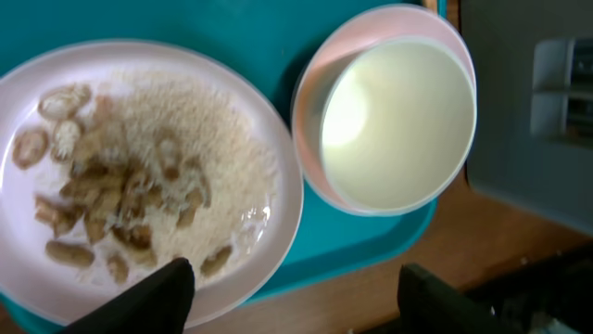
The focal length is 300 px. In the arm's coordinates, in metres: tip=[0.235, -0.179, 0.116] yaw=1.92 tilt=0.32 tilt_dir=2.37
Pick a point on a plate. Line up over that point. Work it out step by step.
Plate: at (40, 284)
Spot straight below the gripper: (247, 166)
Gap right in the picture: about -0.131 m
Gap up in the picture: about -0.066 m
Picture right, in the arm's axes = (cos(yaw), sin(yaw)) = (cos(1.92), sin(1.92)) = (-0.342, 0.940)
Picture up, in the arm's axes = (-sin(yaw), cos(yaw)) = (-0.940, -0.342)
Move = gap right * picture right + gap up * picture up = -0.131 * (-0.342, 0.940) + (-0.066) * (-0.940, -0.342) = (0.107, -0.101) m
Target = tip + move = (0.235, -0.179) + (0.107, -0.101) = (0.342, -0.280) m
Distance to move = sqrt(0.107^2 + (-0.101)^2) = 0.147 m
Lined up to begin with (within 0.02 m)? 0.147 >= 0.02, so no
